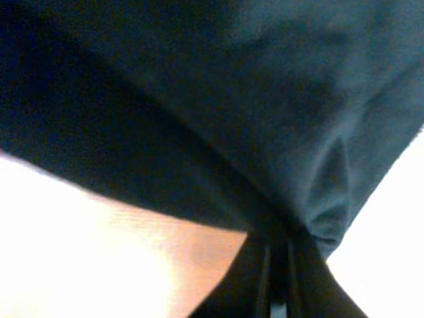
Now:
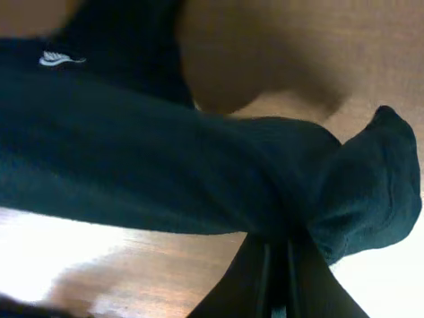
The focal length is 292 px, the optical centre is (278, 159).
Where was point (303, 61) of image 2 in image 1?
out of view
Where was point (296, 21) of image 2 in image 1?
out of view
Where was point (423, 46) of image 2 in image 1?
out of view
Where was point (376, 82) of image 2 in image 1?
out of view
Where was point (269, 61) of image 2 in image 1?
out of view
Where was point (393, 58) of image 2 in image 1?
out of view
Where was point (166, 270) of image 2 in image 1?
out of view
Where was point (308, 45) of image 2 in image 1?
out of view
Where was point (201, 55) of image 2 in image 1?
out of view
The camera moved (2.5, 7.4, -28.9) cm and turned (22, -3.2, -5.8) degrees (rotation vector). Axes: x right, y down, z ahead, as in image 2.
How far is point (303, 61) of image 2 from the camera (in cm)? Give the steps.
In image 1: out of view, so can't triangulate
Depth by eye ~ 38.8 cm
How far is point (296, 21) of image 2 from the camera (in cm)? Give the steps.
In image 1: out of view, so can't triangulate
Depth by eye ~ 38.1 cm
